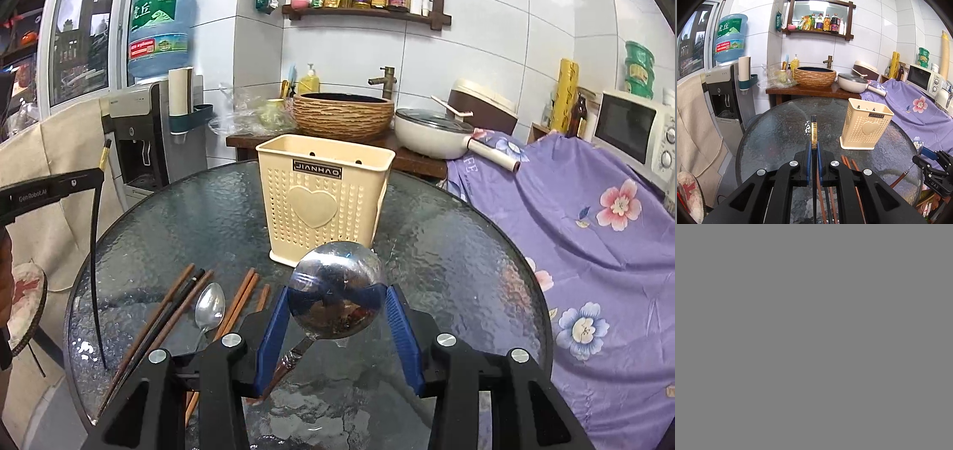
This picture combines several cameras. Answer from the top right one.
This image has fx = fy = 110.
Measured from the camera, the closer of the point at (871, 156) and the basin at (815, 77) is the point at (871, 156).
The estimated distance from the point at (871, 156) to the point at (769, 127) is 401mm.
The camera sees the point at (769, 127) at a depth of 401mm.
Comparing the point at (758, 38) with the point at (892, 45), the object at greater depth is the point at (892, 45).
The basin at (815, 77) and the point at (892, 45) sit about 1257mm from each other.
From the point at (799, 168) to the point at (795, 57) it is 1171mm.
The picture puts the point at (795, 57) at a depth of 1009mm.
